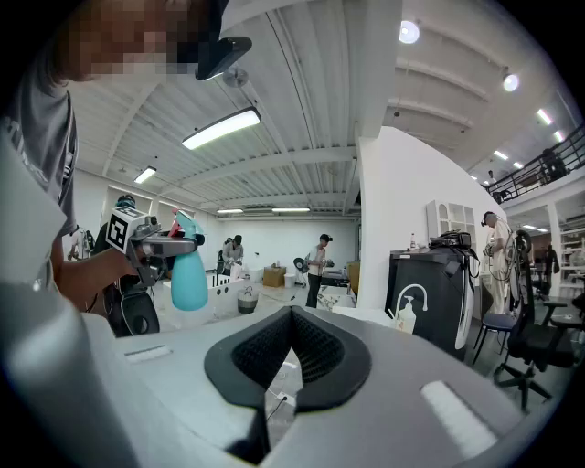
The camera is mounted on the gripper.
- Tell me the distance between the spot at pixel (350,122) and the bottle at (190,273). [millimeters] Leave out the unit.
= 2125
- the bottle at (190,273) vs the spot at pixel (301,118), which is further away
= spot at pixel (301,118)
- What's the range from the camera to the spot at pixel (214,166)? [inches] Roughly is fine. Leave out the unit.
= 98
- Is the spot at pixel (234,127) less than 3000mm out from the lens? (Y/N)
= Y
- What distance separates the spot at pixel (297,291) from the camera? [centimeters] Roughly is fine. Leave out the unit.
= 410
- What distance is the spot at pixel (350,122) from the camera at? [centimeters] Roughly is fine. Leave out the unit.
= 139
